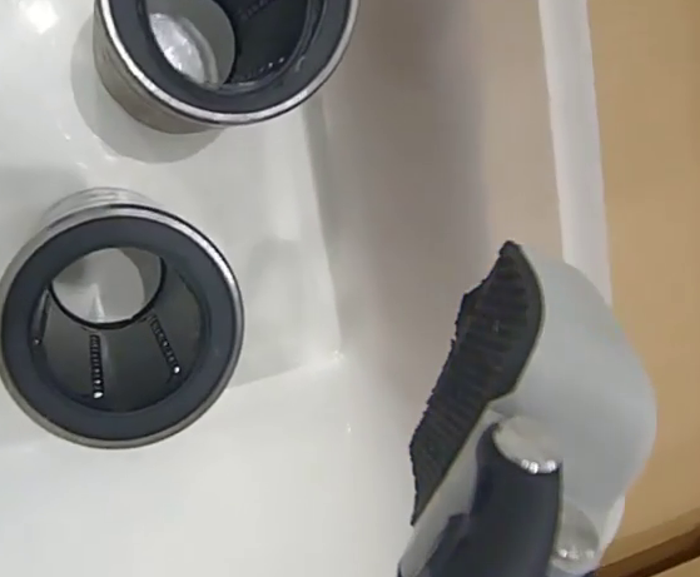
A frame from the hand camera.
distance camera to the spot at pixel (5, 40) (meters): 0.153
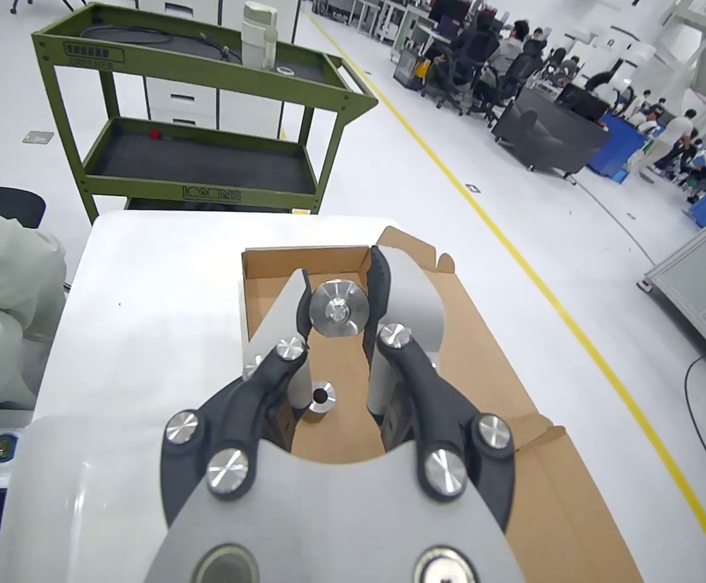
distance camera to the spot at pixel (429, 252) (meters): 0.597
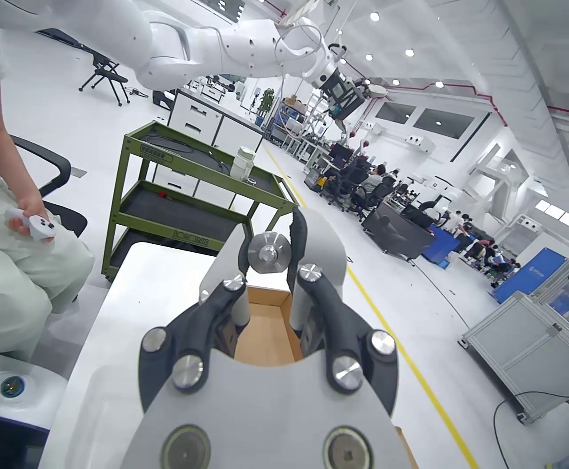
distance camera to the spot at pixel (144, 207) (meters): 0.998
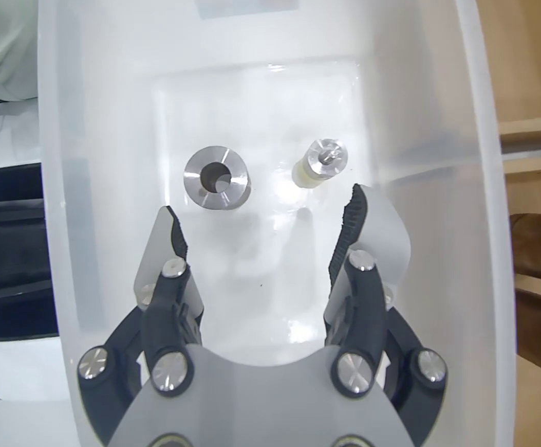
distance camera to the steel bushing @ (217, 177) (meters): 0.149
